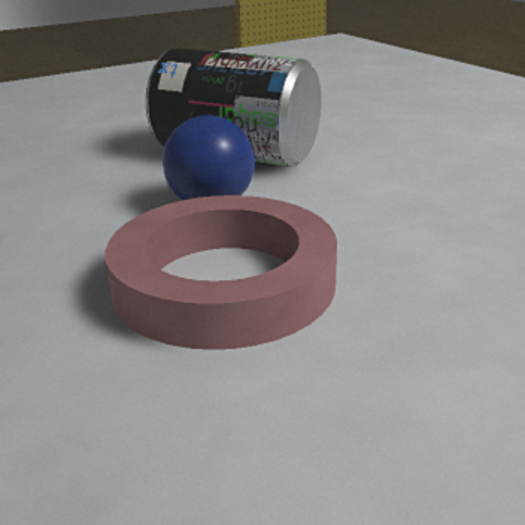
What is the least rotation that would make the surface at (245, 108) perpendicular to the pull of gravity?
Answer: 72°
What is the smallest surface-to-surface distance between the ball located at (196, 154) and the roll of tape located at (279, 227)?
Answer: 14 mm
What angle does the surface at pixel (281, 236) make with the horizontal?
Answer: 90°
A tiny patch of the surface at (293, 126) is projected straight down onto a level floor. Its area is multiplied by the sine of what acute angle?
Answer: 0°
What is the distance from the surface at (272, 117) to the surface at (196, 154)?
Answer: 77 mm
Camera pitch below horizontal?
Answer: 29°
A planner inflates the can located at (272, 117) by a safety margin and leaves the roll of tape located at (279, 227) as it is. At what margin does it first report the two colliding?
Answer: 81 mm
